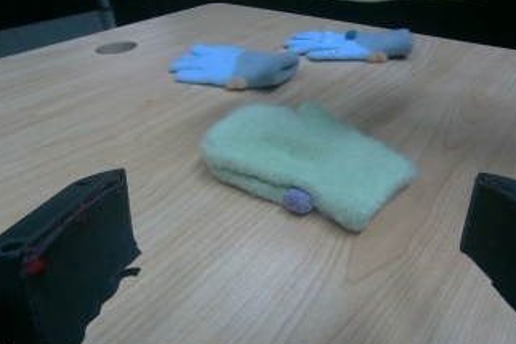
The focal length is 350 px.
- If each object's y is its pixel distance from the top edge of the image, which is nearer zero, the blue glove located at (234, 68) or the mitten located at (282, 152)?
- the blue glove
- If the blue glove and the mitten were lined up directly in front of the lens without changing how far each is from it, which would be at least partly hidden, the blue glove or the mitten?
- the blue glove
